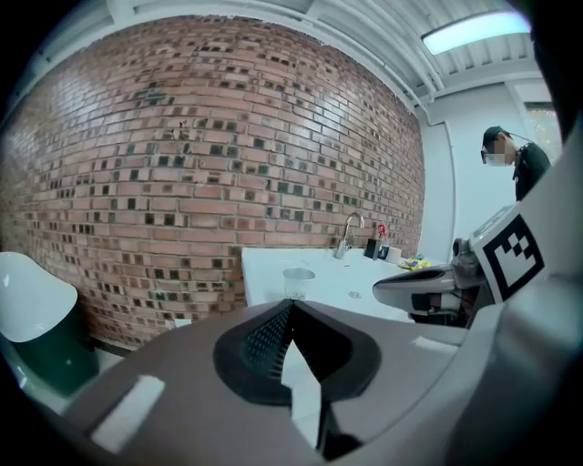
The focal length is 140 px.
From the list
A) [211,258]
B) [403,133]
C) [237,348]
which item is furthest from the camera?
[403,133]

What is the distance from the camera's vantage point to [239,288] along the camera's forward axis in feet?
1.98

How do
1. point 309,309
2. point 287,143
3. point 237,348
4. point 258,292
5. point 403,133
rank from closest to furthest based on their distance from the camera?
point 237,348 < point 309,309 < point 258,292 < point 287,143 < point 403,133

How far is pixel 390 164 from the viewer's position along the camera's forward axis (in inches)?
35.17

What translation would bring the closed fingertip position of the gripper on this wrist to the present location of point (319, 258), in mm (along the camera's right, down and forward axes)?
(132, 83, 568)

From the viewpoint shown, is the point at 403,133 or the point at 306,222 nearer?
the point at 306,222

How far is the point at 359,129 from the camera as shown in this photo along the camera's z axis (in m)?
0.73

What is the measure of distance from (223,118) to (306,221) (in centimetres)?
61.9

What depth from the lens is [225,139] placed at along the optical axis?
0.48 metres

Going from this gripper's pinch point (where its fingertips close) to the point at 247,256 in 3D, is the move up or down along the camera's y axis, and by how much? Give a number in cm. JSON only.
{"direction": "down", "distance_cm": 4.8}

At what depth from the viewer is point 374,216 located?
0.88m

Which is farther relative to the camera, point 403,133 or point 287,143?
point 403,133

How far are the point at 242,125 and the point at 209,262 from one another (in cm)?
62.4

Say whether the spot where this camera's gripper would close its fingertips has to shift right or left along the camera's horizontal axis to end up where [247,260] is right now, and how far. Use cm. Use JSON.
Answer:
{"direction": "left", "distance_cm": 18.2}

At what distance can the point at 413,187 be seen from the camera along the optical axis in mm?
1087

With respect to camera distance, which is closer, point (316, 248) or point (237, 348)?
point (237, 348)

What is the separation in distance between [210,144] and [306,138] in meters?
0.45

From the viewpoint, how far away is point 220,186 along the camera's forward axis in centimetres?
51.2

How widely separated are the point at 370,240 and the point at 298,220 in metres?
0.50

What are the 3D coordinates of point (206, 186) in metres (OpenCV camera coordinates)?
(-0.345, -0.187, 0.490)

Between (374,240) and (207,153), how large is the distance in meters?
0.99

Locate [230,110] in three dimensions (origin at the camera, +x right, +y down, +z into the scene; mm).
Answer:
(-270, -544, 464)

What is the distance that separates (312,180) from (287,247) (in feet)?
1.17

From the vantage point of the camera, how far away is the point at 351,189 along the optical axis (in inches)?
30.04

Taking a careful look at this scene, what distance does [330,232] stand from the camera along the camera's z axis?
2.454 ft

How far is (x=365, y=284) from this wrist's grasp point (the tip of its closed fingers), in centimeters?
48.8

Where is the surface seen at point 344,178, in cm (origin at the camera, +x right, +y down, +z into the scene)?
(30.8, -30.8, 73.5)
